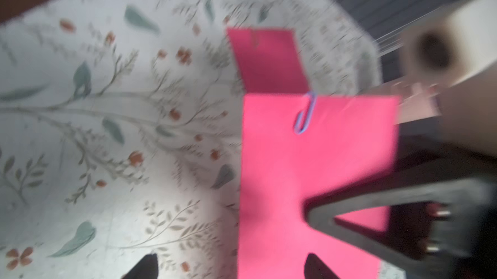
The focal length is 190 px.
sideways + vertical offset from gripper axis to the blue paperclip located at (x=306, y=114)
43 mm right / 60 mm up
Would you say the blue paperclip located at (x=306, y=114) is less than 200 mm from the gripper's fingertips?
yes
